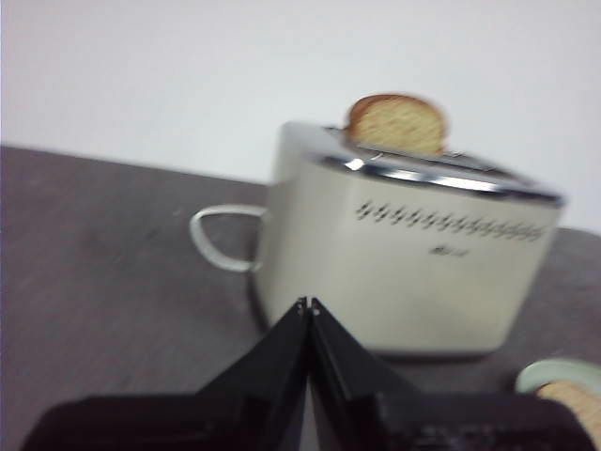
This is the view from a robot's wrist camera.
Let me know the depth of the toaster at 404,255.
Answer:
It's 33.1 cm away.
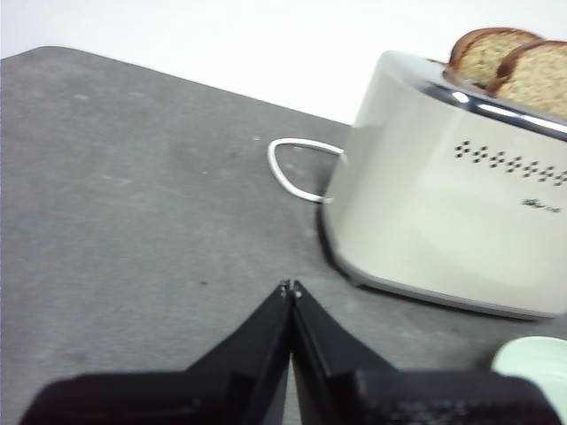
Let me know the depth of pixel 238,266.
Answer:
It's 34.4 cm away.
